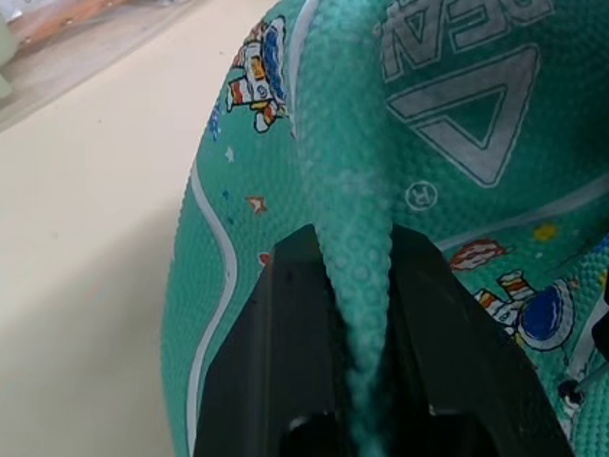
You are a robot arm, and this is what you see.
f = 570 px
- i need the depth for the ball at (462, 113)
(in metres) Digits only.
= 0.103
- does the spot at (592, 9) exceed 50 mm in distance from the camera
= yes
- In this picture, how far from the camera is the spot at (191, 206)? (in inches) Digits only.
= 5.4
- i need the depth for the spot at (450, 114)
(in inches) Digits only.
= 4.0
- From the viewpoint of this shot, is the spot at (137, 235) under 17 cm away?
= no
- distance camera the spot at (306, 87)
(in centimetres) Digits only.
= 7.5
